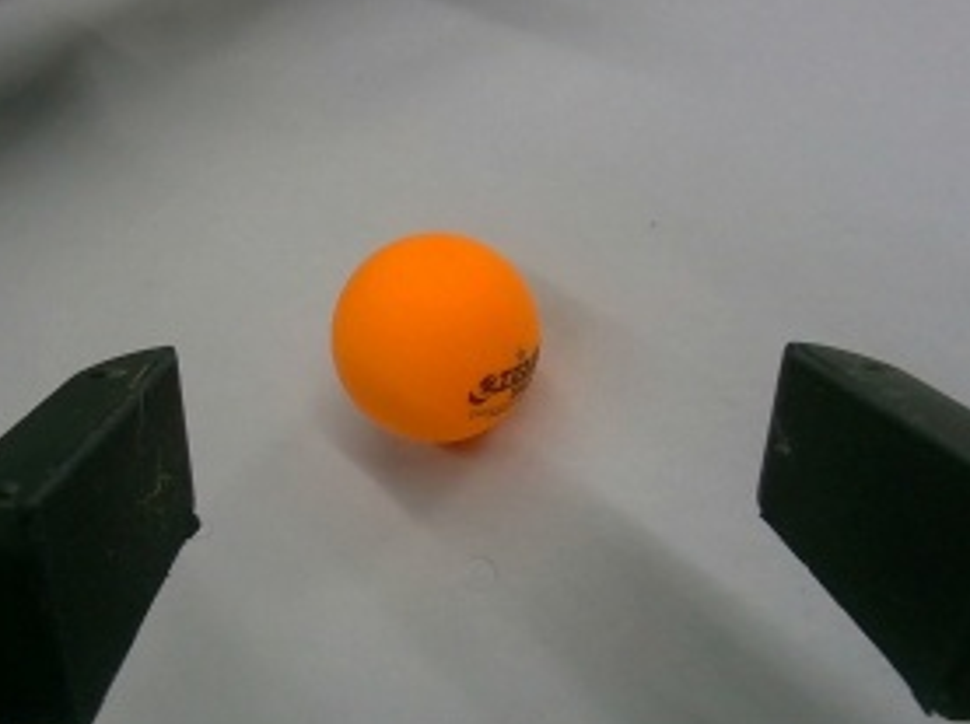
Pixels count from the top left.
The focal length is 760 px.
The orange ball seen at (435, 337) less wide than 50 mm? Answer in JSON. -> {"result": true}
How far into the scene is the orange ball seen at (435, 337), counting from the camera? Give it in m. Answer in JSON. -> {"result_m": 0.128}
